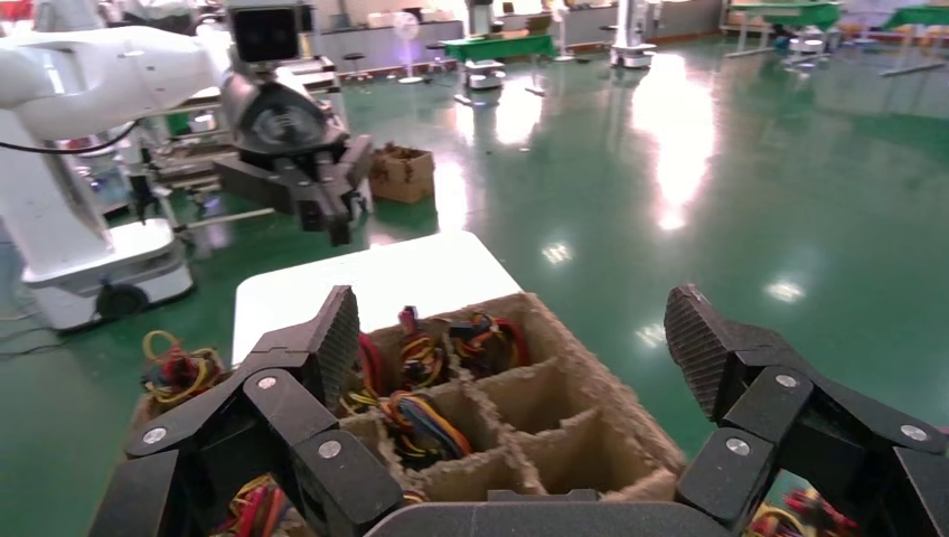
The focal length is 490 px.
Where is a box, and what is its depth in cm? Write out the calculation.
Pixel: (403, 165)
Endpoints: (398, 201), (408, 148)
Apparent span = √((408 − 398)² + (201 − 148)²) = 54 px
Physical span ≈ 37.1 cm
Distance from the camera = focal length × physical span / apparent span = 490 × 37.1 / 54 = 336.6 cm
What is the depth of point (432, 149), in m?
4.291
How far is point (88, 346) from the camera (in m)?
2.209
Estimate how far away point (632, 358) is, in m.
1.979
